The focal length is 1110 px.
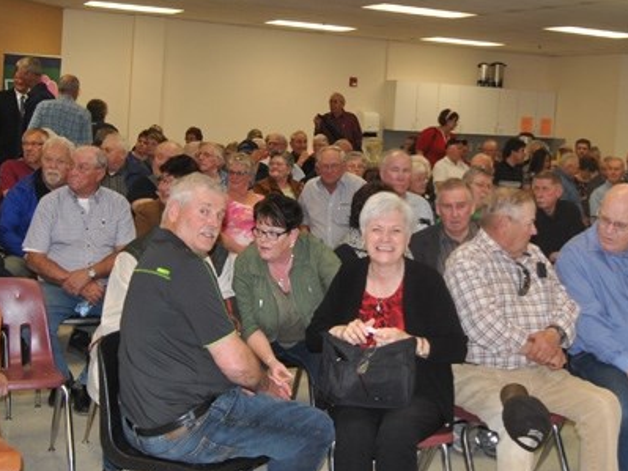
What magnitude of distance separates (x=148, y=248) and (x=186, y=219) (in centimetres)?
17

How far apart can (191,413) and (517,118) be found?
15052 millimetres

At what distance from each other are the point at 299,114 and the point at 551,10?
584 centimetres

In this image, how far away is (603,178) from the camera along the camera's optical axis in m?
10.9

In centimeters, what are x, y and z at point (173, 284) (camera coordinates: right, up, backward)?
(-42, -15, -337)

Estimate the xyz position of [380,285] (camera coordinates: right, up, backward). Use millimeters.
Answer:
(235, -179, -3928)

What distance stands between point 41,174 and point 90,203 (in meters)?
0.58

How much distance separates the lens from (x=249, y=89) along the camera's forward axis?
16050mm

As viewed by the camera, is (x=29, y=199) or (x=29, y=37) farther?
(x=29, y=37)

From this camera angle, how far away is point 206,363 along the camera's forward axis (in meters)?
3.46

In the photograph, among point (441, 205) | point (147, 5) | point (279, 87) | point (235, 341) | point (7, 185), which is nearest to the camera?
point (235, 341)

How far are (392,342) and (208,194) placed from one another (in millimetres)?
774

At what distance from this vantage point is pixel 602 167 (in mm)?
11158

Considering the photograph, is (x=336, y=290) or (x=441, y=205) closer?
(x=336, y=290)

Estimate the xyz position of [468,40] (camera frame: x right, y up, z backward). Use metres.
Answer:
(2.23, 2.82, -15.91)

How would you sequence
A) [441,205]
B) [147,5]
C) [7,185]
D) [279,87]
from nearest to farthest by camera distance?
1. [441,205]
2. [7,185]
3. [147,5]
4. [279,87]

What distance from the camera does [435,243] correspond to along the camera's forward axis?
207 inches

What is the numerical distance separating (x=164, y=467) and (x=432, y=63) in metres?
14.5

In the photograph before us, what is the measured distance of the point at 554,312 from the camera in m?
4.30

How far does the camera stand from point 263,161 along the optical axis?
10.4m

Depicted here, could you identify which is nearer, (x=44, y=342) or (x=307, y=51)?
(x=44, y=342)

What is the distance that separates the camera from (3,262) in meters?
5.97

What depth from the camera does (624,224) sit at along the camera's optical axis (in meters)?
4.43
